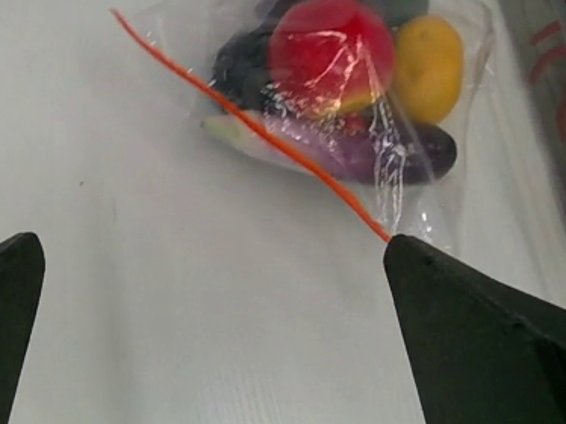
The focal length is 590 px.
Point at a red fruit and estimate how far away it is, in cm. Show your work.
Position in the image: (330, 53)
Opposite edges: (268, 56), (394, 56)
Span in the image = 394 - 268 = 126 px
Actual span ≈ 7.8 cm
Distance = focal length * actual span / span in the image = 590 * 7.8 / 126 = 36.5 cm
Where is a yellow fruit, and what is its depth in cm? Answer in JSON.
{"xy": [427, 67], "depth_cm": 40.8}
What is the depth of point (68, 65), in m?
0.44
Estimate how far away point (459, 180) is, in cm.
46.0
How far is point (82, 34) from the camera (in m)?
0.45
